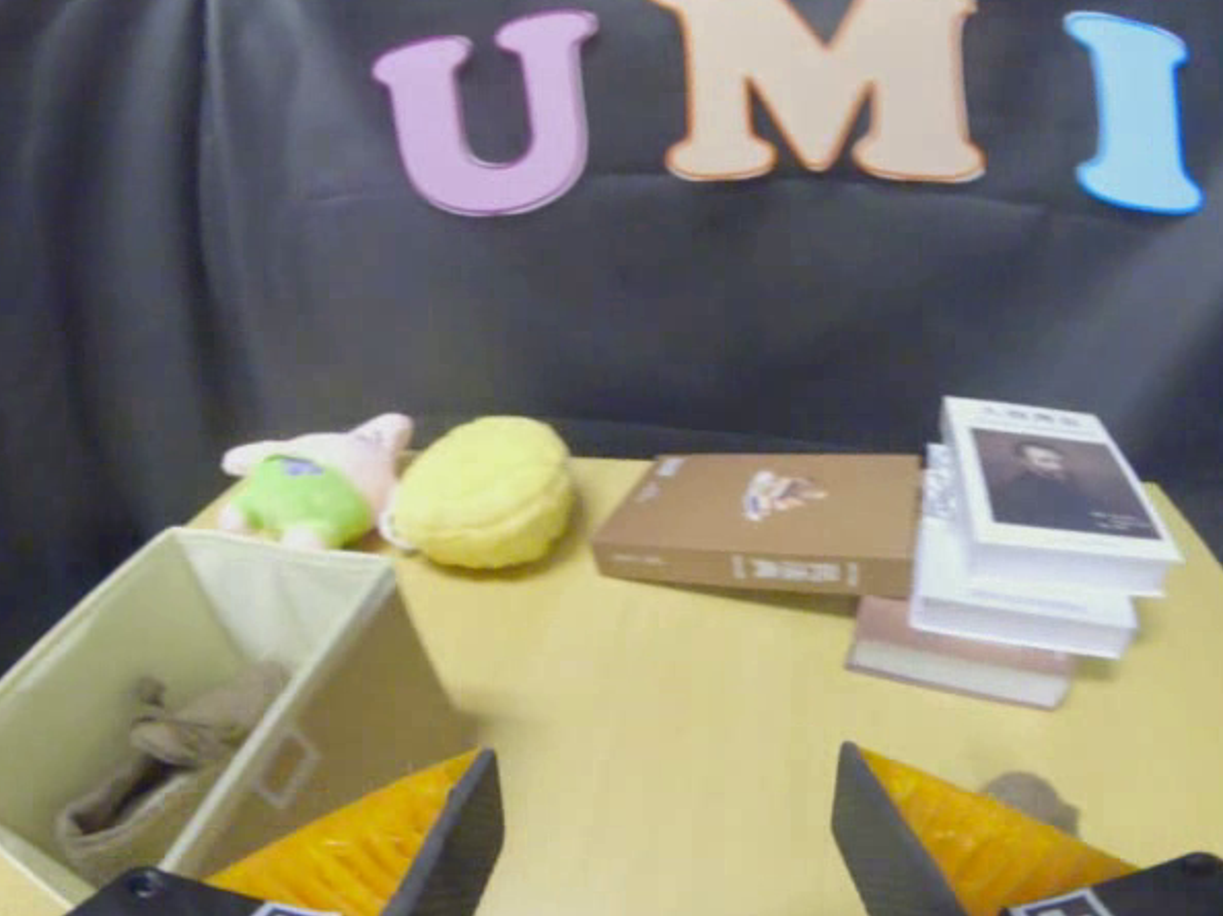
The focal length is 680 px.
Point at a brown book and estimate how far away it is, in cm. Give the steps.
Location: (791, 523)
Edge pixels: (616, 510), (914, 527)
Size in the image = √((914 − 616)² + (527 − 510)²) = 298 px
Real size ≈ 25.5 cm
Depth = focal length × real size / size in the image = 680 × 25.5 / 298 = 58.2 cm
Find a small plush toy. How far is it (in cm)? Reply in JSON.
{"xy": [305, 497], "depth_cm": 56.4}
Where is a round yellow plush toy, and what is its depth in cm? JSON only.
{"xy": [480, 507], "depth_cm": 53.7}
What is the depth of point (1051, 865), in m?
0.083
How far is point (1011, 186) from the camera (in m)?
0.614
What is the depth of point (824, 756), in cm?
40.2
